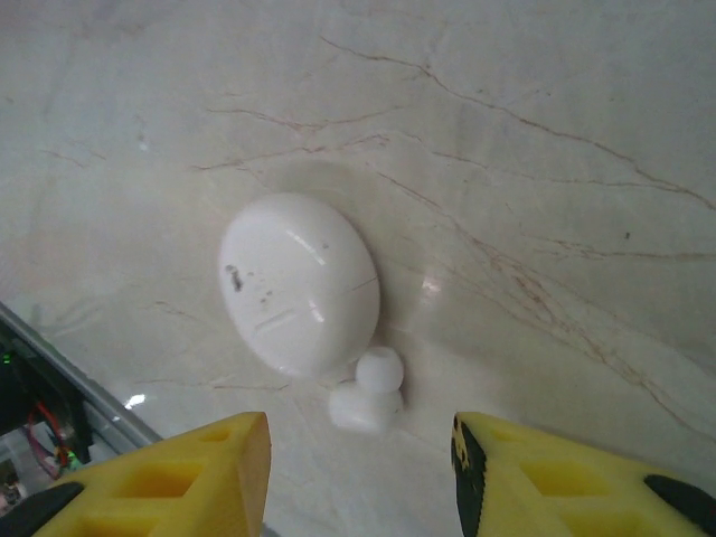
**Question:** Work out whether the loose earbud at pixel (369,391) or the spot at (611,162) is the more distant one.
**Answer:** the loose earbud at pixel (369,391)

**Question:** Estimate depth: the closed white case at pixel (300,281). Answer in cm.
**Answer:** 10.0cm

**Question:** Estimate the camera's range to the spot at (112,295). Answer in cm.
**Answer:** 22.7cm

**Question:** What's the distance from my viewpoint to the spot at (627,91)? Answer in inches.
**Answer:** 2.7in

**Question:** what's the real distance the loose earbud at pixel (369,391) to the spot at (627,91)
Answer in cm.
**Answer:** 8.4cm

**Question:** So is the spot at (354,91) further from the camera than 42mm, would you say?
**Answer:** yes

